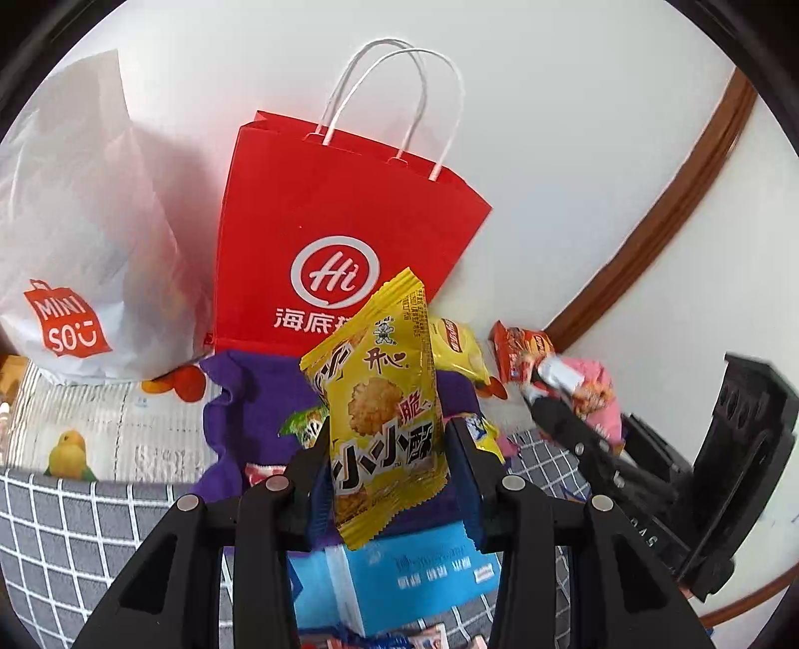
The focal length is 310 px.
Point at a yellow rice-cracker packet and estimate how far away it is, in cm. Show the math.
Position in the image: (373, 373)
Opposite edges: (329, 415), (438, 401)
Size in pixels = sqrt((438 - 329)^2 + (415 - 401)^2) = 110 px
Real size: about 3.7 cm
Distance = focal length * real size / size in pixels = 310 * 3.7 / 110 = 10.4 cm
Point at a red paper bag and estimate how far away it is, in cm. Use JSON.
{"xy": [317, 224], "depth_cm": 23.5}
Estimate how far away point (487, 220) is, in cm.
39.9
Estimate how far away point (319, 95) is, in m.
0.214
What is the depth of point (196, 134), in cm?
19.9
